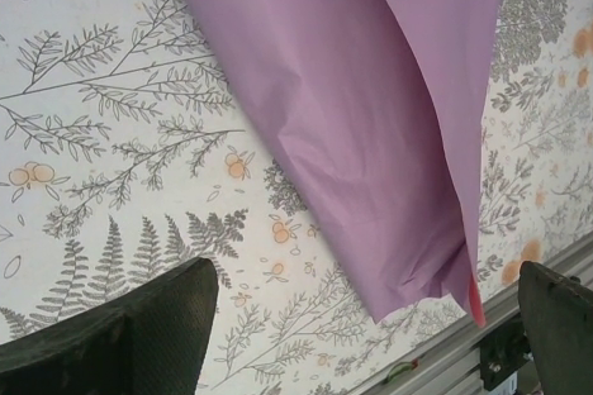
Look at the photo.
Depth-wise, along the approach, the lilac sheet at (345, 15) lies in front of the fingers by 196 millimetres.
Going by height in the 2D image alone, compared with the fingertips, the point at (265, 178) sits higher.
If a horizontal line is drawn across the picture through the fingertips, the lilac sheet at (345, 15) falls above it.
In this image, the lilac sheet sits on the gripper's left.
